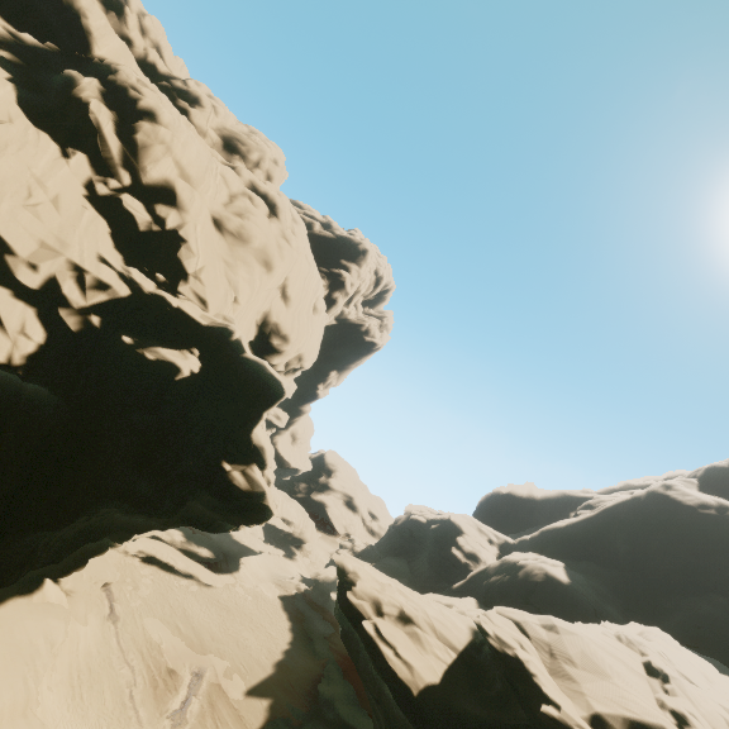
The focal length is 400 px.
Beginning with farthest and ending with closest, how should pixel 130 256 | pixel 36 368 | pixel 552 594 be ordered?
1. pixel 552 594
2. pixel 130 256
3. pixel 36 368

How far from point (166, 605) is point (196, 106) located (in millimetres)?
43630

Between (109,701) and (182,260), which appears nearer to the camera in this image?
(182,260)

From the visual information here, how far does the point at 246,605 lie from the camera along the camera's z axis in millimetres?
44141

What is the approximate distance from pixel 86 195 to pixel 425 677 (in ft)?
86.1

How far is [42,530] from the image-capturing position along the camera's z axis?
50.6ft

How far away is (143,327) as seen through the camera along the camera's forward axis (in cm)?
1626

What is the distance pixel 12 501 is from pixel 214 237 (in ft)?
49.2

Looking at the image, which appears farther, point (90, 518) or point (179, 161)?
point (179, 161)

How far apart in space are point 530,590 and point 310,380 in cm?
3961

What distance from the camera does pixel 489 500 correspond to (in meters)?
79.2

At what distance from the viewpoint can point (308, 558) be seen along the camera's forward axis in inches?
2998

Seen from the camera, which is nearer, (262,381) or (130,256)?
(262,381)

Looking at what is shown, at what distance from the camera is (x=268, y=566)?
197ft

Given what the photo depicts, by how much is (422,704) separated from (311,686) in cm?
2583

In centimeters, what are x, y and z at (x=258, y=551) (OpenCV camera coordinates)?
(-1255, 2225, 4971)

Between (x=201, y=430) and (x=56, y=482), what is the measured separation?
4.90 metres

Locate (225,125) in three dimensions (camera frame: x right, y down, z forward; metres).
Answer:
(-12.05, -20.93, 35.25)

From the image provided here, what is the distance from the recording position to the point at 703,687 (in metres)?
19.3

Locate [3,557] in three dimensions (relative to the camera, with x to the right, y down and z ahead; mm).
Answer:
(-12619, 6722, 14864)

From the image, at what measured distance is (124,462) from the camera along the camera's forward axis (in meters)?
14.4

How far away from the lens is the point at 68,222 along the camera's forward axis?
16301 millimetres

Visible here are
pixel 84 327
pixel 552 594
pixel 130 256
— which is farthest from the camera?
pixel 552 594
